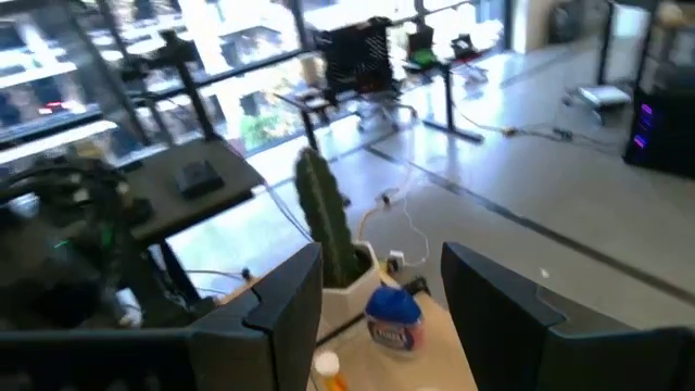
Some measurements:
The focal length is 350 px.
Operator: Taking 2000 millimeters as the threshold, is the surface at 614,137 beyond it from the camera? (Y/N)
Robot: Y
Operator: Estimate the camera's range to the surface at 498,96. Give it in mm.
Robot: Roughly 3840 millimeters.
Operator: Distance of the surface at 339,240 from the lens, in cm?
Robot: That's 59.3 centimeters.
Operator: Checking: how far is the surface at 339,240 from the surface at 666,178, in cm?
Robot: Straight line: 250.1 centimeters.
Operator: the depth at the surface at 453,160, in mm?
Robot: The depth is 2902 millimeters.
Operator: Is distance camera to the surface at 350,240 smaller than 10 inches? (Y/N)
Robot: N
